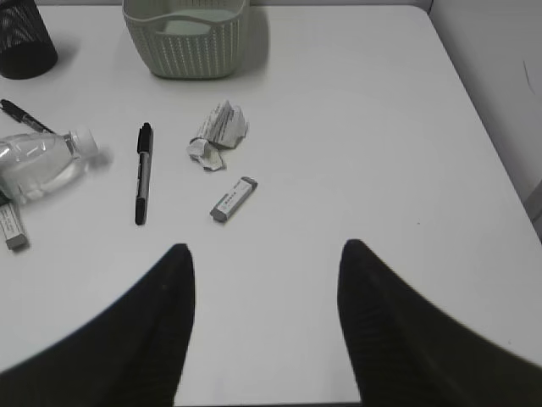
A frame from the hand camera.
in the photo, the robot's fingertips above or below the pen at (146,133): below
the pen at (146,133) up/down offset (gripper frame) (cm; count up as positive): -6.6
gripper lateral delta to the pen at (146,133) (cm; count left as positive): 13.3
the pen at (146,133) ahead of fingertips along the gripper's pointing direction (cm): 36.0
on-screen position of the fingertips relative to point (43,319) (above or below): above
